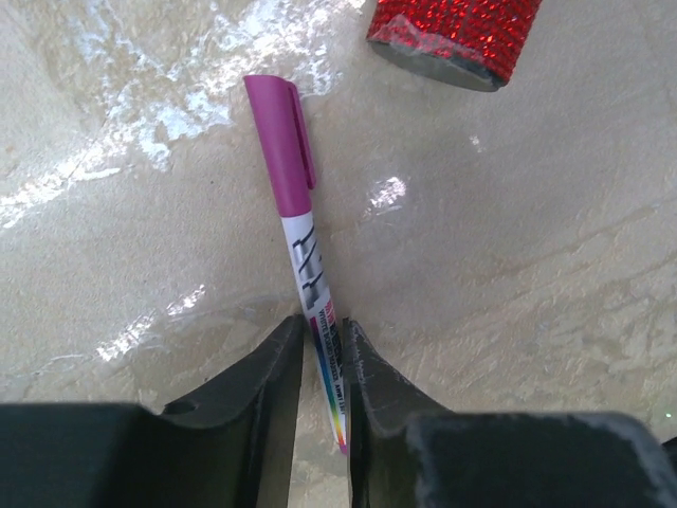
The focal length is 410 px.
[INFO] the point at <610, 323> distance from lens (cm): 16.8
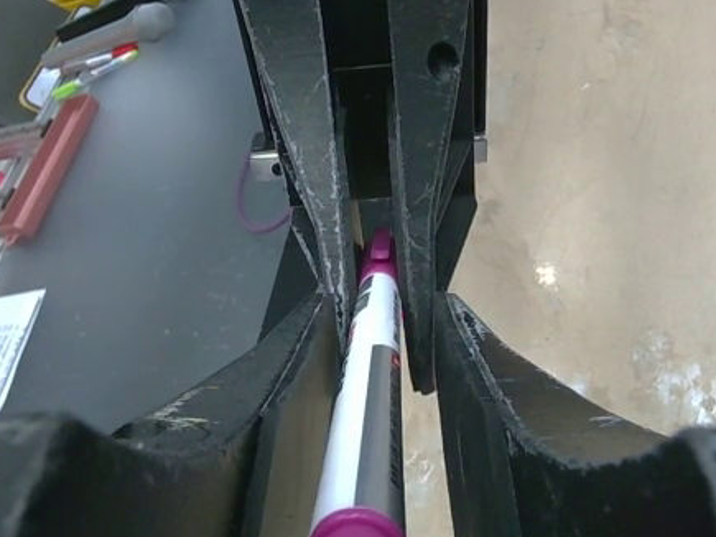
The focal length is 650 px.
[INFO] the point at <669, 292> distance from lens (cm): 40.9
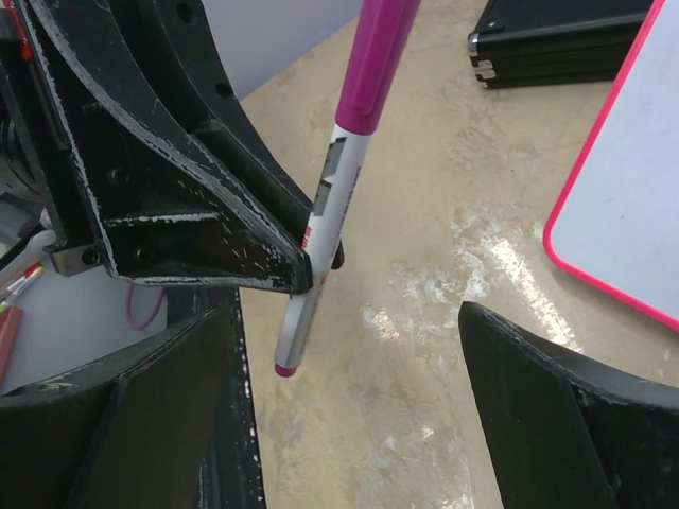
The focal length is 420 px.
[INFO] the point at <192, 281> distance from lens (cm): 14.7
